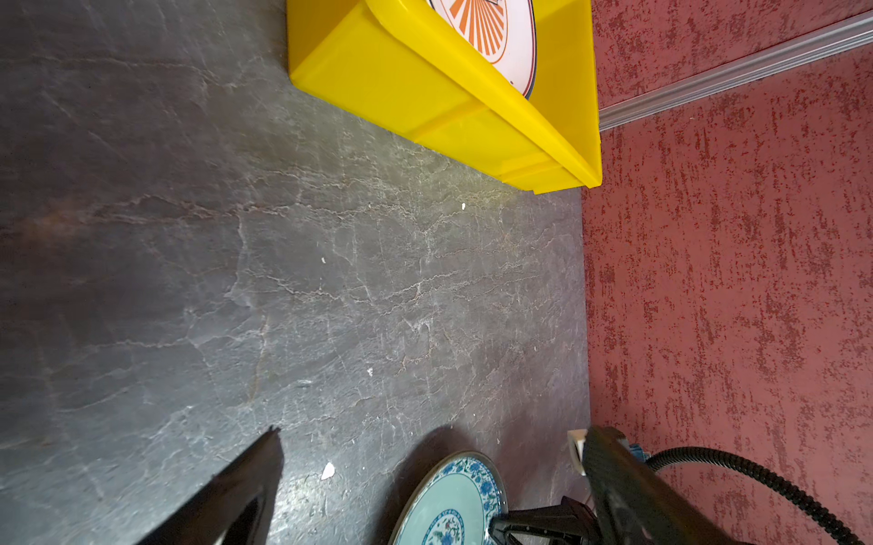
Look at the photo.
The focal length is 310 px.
Q: how far are the fingertips from the yellow plastic bin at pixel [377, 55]? Use a full sentence. Answer: The separation between the fingertips and the yellow plastic bin measures 16.4 cm.
